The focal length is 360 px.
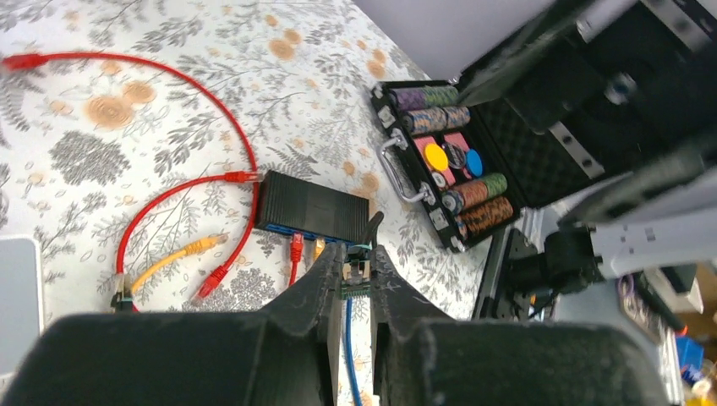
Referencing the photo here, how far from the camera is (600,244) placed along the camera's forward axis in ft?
1.632

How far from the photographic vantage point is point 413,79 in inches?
28.04

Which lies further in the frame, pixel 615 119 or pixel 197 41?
pixel 197 41

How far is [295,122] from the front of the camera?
0.509 m

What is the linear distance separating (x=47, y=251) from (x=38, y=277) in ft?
0.116

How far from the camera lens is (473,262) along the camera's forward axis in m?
0.595

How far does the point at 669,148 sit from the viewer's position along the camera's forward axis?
19.5 cm

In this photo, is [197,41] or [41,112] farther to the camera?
[197,41]

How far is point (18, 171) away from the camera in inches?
12.47

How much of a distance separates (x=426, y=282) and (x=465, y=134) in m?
0.319

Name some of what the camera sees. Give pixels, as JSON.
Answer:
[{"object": "plug", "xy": [357, 274]}]

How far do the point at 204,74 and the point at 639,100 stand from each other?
17.78 inches

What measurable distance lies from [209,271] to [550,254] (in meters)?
0.477

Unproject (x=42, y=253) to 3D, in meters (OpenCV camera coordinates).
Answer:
(-0.269, 0.039, 0.304)

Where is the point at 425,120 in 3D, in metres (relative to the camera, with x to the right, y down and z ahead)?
(0.107, -0.142, 0.598)

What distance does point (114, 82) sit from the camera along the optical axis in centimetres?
39.3

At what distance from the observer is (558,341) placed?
33 millimetres

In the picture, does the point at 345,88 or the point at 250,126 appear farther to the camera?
the point at 345,88
